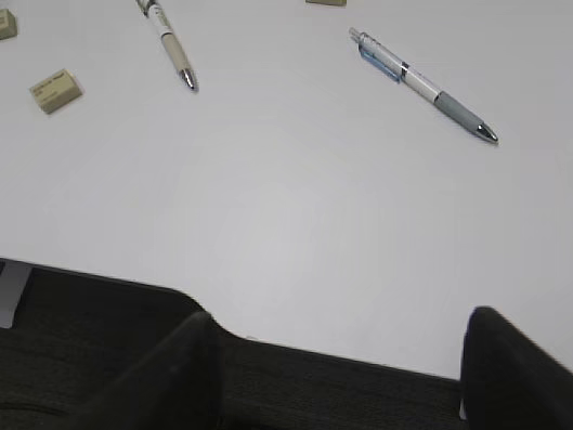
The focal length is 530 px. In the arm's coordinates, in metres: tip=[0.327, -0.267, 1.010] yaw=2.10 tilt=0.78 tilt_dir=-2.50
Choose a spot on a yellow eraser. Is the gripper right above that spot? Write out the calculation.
Yellow eraser: pixel (56, 91)
Where the gripper would land: (388, 422)
Error right in the image: about -0.239 m
Error up in the image: about 0.235 m
Image right, in the arm's axes = (cos(yaw), sin(yaw)) = (cos(2.10), sin(2.10)) = (-0.505, 0.863)
Image up, in the arm's axes = (-sin(yaw), cos(yaw)) = (-0.863, -0.505)
Move = error right * image right + error up * image up = -0.239 * (-0.505, 0.863) + 0.235 * (-0.863, -0.505) = (-0.082, -0.325) m
Target = tip + move = (0.327, -0.267) + (-0.082, -0.325) = (0.245, -0.592) m
Distance to move = sqrt((-0.082)^2 + (-0.325)^2) = 0.335 m
Lined up (within 0.02 m)? 0.335 >= 0.02, so no
